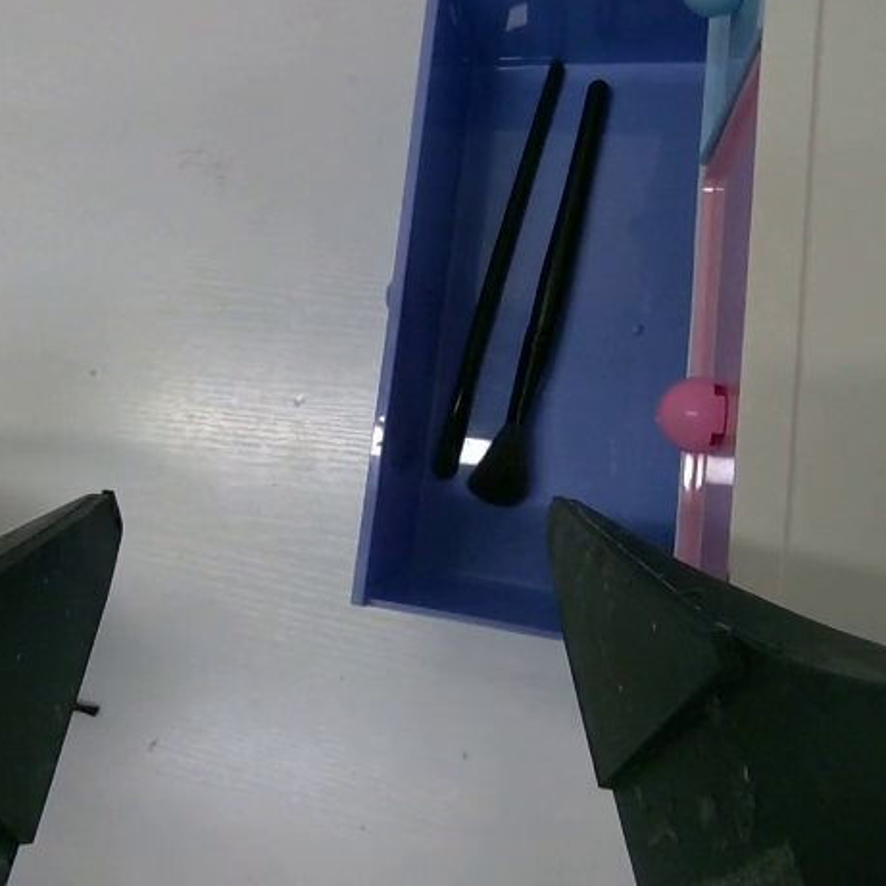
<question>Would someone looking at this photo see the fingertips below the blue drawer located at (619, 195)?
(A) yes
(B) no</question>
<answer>A</answer>
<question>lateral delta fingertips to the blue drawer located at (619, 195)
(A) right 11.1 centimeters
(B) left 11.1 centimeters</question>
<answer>A</answer>
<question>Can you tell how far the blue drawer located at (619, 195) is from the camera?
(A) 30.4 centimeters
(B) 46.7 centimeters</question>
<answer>A</answer>
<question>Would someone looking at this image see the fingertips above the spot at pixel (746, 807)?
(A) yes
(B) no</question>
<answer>A</answer>
